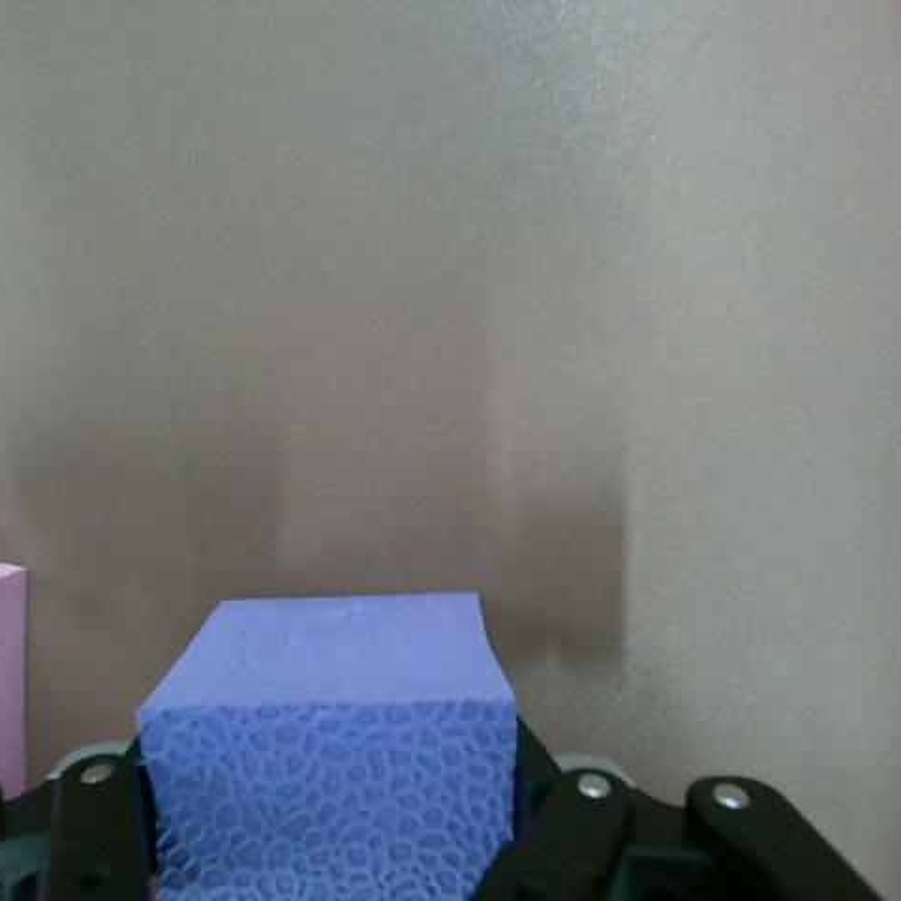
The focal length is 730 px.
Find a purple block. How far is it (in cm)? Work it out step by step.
Position in the image: (329, 736)
Edge pixels: (146, 755), (515, 744)
Size in pixels = √((515 - 146)² + (755 - 744)²) = 369 px
Physical size ≈ 6.0 cm
Distance from the camera = focal length · physical size / size in pixels = 730 · 6.0 / 369 = 11.9 cm
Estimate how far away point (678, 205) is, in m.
0.155
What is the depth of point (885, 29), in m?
0.147
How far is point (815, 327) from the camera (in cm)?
15.4
